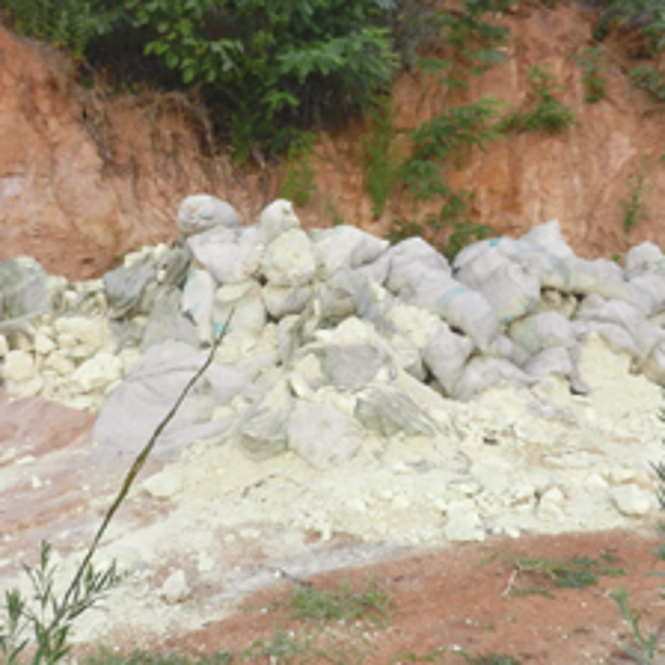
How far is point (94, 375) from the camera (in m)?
5.047
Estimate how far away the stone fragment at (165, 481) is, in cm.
387.5
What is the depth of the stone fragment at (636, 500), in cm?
360.7
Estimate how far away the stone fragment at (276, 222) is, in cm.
539.3
